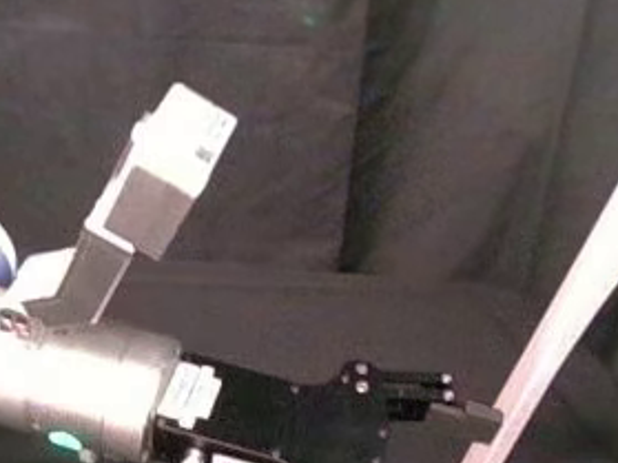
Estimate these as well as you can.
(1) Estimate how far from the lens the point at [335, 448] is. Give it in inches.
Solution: 14.3 in
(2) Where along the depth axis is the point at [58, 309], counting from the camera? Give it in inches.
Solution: 13.0 in
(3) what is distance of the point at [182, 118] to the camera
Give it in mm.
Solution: 279 mm
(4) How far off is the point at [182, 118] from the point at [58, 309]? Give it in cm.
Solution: 10.0 cm
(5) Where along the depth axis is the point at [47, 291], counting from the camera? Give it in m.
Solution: 0.329 m
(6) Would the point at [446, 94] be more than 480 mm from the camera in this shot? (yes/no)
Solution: yes
